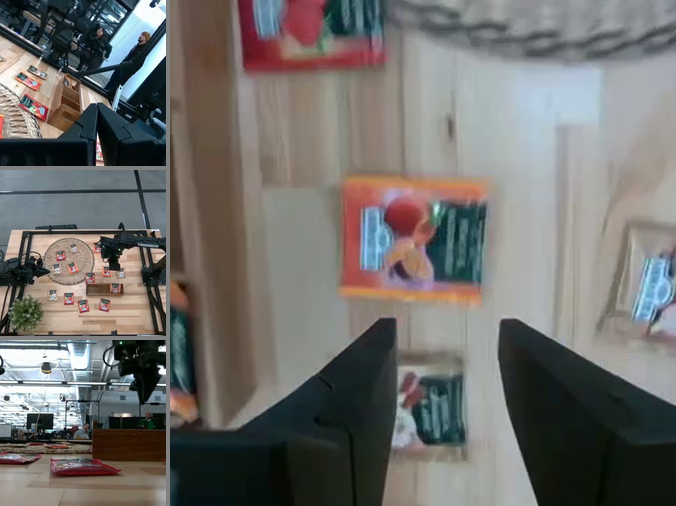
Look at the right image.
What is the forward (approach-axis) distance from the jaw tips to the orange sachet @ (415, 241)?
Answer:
Approximately 13.1 cm.
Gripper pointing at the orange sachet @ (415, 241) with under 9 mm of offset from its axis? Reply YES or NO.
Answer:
NO
